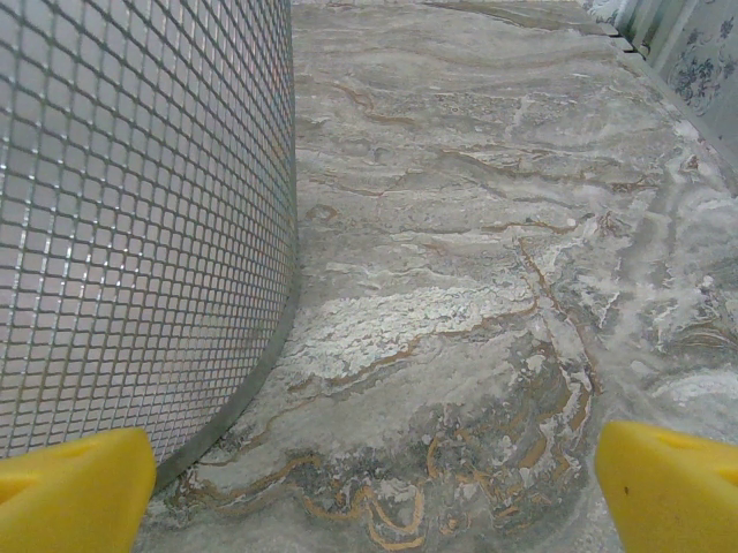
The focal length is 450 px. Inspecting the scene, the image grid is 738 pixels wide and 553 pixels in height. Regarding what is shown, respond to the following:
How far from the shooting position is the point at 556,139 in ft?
0.880

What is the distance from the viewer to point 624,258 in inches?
8.20

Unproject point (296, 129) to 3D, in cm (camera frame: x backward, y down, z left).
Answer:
(-26.8, -8.8, 4.4)

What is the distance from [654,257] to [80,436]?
230 mm

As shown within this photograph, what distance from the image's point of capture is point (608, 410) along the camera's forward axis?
16.2cm

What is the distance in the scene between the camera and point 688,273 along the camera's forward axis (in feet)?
0.668

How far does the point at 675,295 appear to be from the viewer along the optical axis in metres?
0.196

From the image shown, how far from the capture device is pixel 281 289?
0.157 m

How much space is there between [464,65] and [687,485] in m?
0.315

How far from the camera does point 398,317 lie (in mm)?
185

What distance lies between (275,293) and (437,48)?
0.271 m

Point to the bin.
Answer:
[138, 229]

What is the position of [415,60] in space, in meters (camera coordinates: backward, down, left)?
(-0.326, -0.158, -0.033)

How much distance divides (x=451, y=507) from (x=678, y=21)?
45.0cm

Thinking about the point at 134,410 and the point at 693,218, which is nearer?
the point at 134,410

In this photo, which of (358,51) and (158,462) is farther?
(358,51)

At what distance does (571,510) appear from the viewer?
0.141 meters

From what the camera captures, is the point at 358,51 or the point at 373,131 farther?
the point at 358,51
